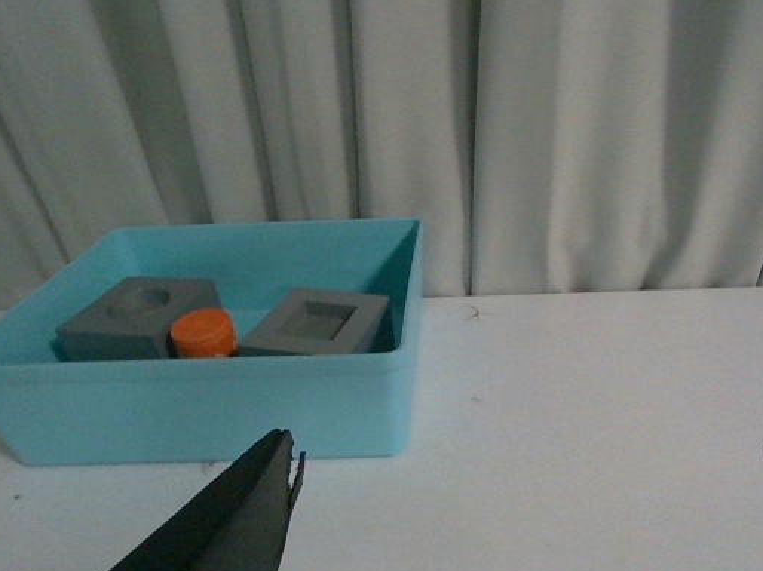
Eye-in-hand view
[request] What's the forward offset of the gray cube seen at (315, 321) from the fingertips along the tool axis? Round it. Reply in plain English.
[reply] About 13 inches.
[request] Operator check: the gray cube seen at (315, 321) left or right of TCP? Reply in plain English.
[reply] Hmm, left.
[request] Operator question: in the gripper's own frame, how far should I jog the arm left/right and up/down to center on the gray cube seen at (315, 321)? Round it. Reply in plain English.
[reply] Move the gripper 5 inches left and 7 inches down.
